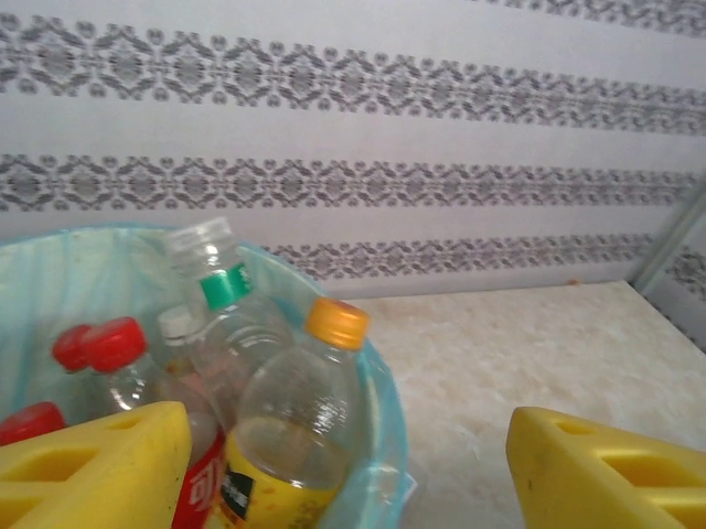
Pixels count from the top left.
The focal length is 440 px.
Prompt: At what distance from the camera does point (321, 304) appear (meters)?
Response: 0.212 meters

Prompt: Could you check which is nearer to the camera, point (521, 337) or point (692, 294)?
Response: point (521, 337)

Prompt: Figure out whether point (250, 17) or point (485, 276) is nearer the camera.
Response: point (250, 17)

